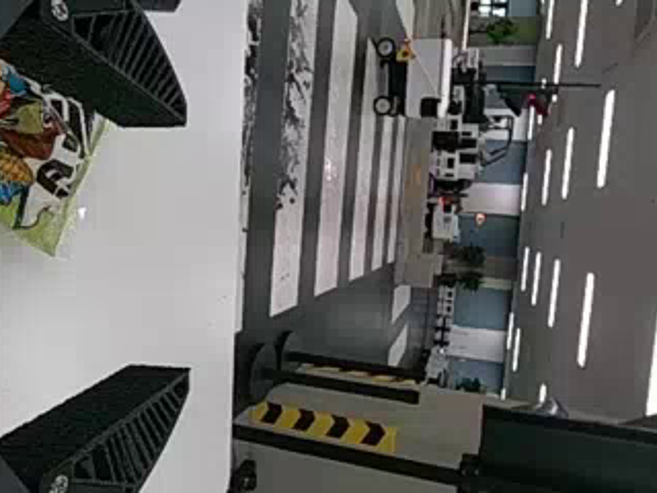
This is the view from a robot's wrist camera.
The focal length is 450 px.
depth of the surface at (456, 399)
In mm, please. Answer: 2729 millimeters.
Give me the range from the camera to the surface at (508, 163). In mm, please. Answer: 13366 millimeters.
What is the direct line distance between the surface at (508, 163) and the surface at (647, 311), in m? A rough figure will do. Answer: 10.37 meters.
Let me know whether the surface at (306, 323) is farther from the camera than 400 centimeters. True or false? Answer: False.
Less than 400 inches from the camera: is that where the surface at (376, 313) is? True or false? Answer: True.
